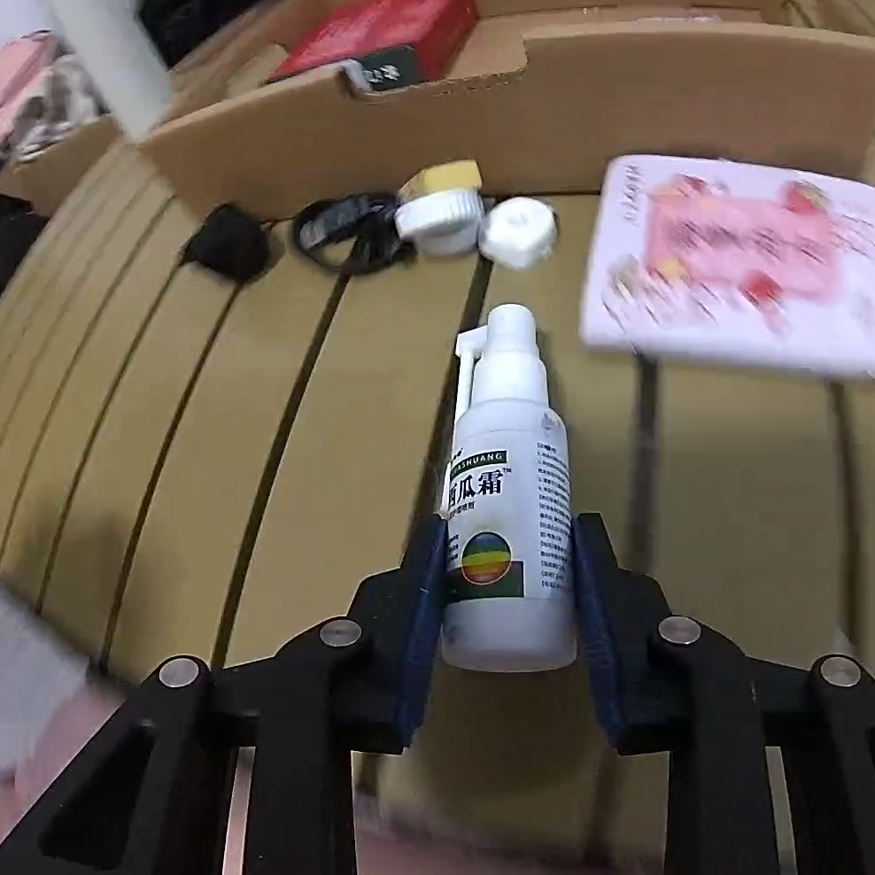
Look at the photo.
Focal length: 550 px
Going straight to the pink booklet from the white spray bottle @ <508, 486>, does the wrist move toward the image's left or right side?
right
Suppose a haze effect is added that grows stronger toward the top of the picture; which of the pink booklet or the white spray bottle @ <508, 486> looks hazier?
the pink booklet
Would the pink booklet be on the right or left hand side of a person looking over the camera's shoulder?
right
